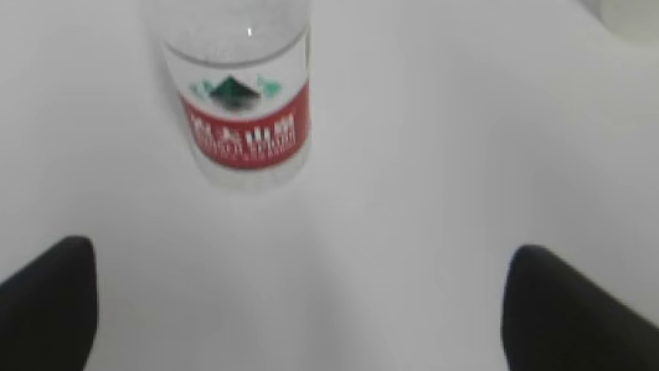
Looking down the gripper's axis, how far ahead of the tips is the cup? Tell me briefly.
Still 0.262 m.

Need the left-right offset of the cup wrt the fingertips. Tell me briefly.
Something like 0.202 m right.

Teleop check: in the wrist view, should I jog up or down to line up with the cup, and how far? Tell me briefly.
Should be 0.003 m up.

